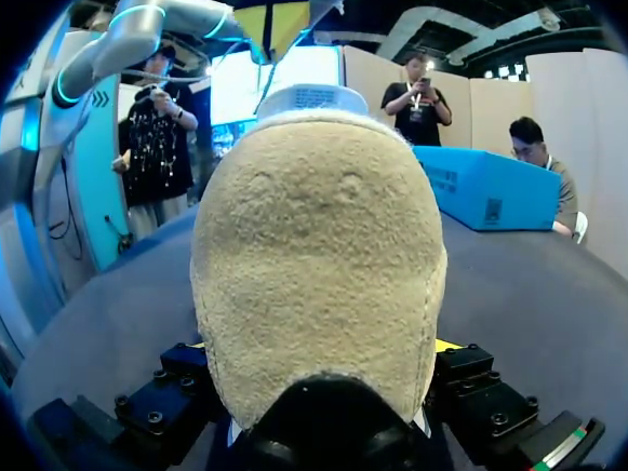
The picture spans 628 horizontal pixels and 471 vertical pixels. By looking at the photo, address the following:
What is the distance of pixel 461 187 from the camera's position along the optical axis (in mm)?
358

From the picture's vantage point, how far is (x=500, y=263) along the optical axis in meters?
0.22

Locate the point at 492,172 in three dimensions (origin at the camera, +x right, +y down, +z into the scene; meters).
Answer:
(0.296, -0.114, 0.286)

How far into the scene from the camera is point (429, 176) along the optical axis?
0.48m

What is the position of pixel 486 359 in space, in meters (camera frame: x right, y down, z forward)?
(0.066, 0.047, 0.059)

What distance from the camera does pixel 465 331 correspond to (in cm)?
13.4

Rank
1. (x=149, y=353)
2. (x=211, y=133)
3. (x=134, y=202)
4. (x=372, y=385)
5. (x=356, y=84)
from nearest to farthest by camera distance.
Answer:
1. (x=372, y=385)
2. (x=149, y=353)
3. (x=134, y=202)
4. (x=356, y=84)
5. (x=211, y=133)

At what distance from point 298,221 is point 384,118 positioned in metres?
2.08

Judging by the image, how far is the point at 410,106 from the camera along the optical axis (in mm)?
1459

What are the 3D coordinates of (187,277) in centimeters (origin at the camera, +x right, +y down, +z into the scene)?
(-14.9, 4.6, 23.5)

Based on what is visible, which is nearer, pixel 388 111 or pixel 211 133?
pixel 388 111

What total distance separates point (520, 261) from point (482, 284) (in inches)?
4.49

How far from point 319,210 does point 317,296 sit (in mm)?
21

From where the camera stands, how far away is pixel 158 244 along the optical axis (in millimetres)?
343

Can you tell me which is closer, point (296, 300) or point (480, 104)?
point (296, 300)

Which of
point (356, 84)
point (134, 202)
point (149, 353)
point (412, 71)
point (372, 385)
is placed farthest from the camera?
point (356, 84)

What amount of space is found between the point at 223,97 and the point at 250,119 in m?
0.33

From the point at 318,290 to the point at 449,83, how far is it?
2765 mm

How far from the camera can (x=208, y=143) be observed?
200.6cm

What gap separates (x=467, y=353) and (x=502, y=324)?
0.12 metres

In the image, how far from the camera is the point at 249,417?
51mm

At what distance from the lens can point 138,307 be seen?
0.584ft
